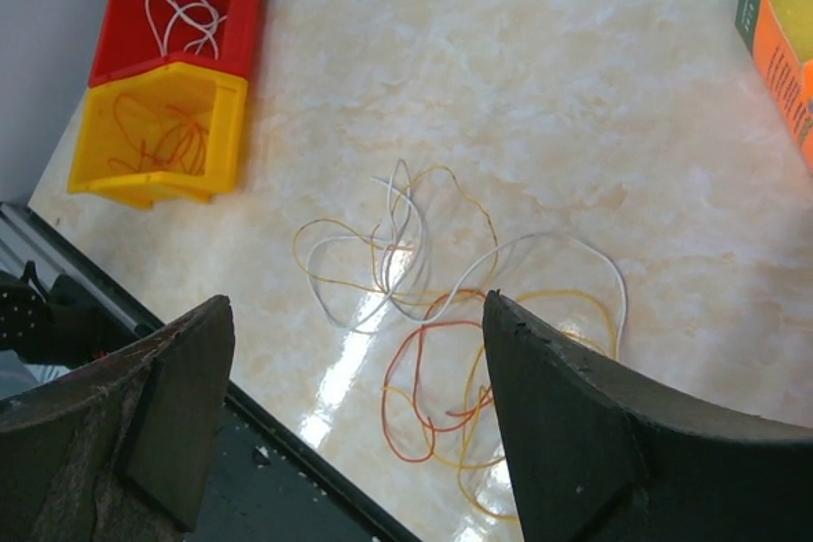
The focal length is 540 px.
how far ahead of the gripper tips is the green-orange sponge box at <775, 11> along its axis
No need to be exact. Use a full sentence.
The remaining forward travel before the fingers are even with the green-orange sponge box at <775, 11> is 20 cm.
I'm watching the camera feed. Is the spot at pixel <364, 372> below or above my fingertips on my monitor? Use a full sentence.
In the photo, the spot at pixel <364, 372> is below the fingertips.
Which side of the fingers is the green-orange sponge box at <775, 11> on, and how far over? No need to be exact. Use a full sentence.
Laterally, the green-orange sponge box at <775, 11> lies away from the gripper tips by 23 cm right.
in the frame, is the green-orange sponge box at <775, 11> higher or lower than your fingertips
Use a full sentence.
The green-orange sponge box at <775, 11> is higher in the frame.
